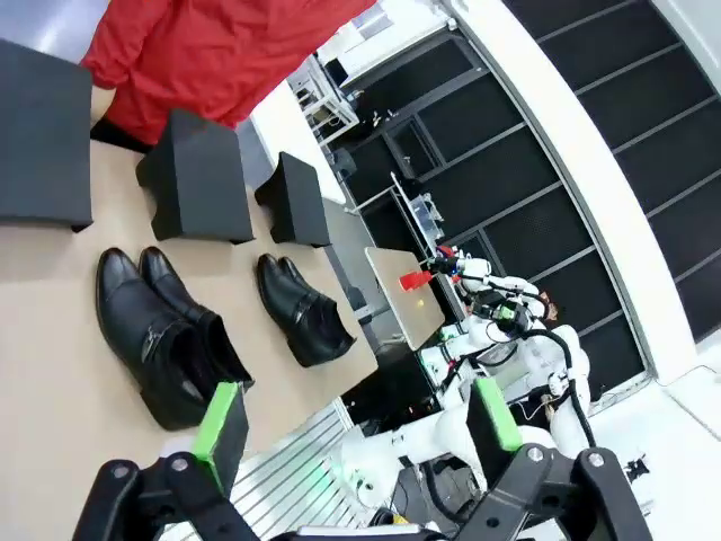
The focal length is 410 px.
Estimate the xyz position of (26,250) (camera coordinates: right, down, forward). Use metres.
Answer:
(-0.423, -0.033, 0.394)

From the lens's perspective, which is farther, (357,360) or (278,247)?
(357,360)

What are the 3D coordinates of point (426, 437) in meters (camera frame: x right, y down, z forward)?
(0.164, 0.399, 0.951)

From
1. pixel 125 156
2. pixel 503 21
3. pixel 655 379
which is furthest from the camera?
pixel 503 21

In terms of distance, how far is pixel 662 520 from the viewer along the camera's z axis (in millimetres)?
1831

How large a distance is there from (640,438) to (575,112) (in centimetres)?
347.1

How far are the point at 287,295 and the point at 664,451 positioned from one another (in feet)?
11.326

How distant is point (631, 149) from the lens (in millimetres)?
3662

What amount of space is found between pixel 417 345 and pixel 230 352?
161.9 cm

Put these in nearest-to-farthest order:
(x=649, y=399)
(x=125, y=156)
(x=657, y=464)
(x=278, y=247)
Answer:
(x=125, y=156) → (x=278, y=247) → (x=657, y=464) → (x=649, y=399)

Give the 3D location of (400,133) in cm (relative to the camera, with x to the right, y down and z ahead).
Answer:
(53.2, -188.2, 514.0)

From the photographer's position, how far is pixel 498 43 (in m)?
4.161

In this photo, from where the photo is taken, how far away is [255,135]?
1286 mm

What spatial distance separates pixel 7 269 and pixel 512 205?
488.6 cm

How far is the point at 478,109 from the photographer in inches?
184.74

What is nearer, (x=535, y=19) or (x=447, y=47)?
(x=535, y=19)

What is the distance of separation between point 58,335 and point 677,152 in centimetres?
516.0

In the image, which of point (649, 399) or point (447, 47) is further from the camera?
point (447, 47)

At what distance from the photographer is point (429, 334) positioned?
7.927ft

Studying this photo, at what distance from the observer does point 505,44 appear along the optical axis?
413.0cm

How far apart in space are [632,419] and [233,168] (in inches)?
165.80

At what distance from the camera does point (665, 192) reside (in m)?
3.542

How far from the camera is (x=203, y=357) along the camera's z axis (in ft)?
1.655
